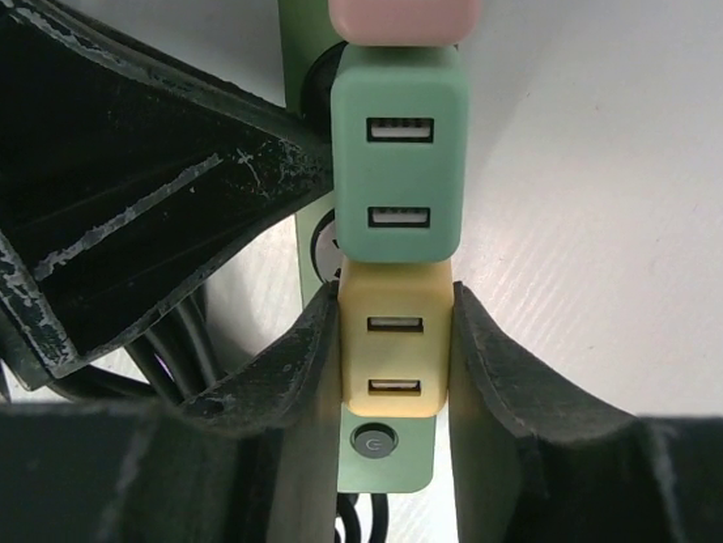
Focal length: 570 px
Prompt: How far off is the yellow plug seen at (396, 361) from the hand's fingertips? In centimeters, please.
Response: 2.4

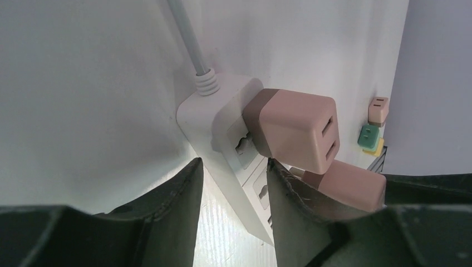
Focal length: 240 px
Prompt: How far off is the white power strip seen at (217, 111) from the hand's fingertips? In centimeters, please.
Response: 3.9

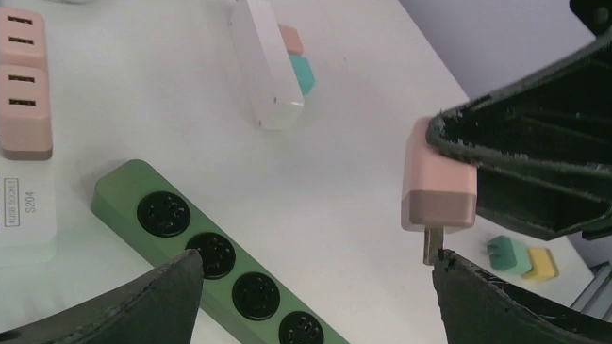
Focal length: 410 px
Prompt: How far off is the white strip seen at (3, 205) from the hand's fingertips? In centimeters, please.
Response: 21.3

